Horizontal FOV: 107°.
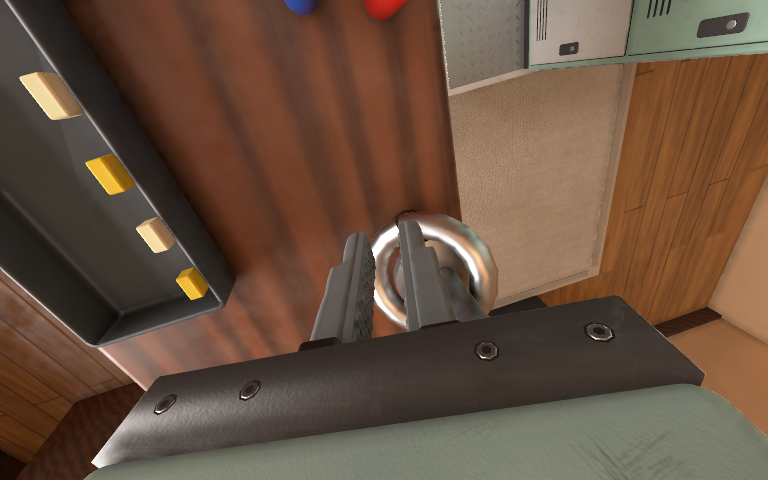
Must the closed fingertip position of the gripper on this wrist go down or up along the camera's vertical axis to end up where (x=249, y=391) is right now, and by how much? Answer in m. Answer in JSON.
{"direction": "down", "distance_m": 0.031}

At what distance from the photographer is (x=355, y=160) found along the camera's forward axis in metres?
0.280

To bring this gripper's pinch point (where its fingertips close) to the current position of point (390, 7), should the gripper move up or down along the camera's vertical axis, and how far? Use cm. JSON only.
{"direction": "up", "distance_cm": 16.1}

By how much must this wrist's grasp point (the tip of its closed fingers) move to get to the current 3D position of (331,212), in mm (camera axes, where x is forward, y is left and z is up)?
(147, 56, 30)

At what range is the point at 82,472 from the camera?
0.995 meters

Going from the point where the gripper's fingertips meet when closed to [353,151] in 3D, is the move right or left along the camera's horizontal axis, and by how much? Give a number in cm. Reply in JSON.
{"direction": "left", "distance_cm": 3.1}

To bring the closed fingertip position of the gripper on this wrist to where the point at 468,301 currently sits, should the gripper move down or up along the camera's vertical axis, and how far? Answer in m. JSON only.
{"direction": "down", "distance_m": 0.040}

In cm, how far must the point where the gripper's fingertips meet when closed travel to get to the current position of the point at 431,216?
7.1

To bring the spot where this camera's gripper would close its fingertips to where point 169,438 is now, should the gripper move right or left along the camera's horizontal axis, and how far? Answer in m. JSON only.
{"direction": "left", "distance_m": 0.044}

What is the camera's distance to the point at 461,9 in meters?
0.765

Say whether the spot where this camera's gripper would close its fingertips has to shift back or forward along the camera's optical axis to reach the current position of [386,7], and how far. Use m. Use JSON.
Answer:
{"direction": "forward", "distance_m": 0.045}

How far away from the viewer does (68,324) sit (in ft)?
0.828

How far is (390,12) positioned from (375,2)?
0.013 metres

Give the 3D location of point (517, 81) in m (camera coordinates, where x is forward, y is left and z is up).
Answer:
(1.016, -0.473, 0.561)

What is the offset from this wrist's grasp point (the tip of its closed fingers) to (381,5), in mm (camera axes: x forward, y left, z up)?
(46, 3, 164)

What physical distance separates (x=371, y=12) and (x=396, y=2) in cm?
4.9

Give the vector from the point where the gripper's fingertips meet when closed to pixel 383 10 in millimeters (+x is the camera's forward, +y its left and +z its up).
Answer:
(53, 2, 166)

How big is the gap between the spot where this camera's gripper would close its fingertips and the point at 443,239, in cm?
7.1

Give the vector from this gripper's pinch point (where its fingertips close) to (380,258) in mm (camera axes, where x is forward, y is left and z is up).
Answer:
(83, 4, -14)
